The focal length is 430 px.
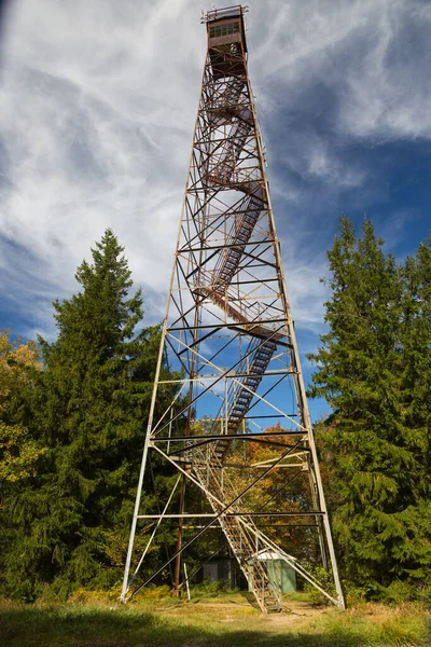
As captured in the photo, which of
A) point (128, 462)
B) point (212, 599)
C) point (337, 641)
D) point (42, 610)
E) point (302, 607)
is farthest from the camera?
point (128, 462)

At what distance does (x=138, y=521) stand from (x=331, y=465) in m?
7.47

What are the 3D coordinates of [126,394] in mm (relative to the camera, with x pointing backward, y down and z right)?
(-17172, 2846, -3585)

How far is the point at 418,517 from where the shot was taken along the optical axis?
37.4ft

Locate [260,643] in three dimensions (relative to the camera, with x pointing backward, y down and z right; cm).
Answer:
(-719, 540, 76)

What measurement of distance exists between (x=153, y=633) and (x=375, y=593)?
22.0 feet

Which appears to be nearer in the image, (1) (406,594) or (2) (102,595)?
(1) (406,594)

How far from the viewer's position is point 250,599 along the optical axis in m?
14.3

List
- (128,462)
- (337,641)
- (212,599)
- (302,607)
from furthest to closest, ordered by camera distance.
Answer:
(128,462) > (212,599) > (302,607) > (337,641)

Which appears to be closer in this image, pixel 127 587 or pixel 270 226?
pixel 127 587

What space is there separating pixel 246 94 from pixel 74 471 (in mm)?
16764

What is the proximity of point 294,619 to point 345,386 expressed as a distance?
22.6ft

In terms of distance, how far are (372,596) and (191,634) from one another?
6083 mm

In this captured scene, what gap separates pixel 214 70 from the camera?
1908 cm

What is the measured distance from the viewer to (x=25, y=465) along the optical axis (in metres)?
15.1

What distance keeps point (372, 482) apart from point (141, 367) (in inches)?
427

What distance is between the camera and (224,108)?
1770 cm

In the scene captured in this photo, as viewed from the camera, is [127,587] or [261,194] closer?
[127,587]

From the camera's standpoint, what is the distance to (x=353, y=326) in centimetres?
1535

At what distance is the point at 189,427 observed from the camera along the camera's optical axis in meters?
14.4

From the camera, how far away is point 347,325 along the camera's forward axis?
15586mm

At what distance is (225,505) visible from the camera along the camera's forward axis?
12.0 metres

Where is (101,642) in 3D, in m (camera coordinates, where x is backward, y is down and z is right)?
(-7.45, 5.57, -1.99)
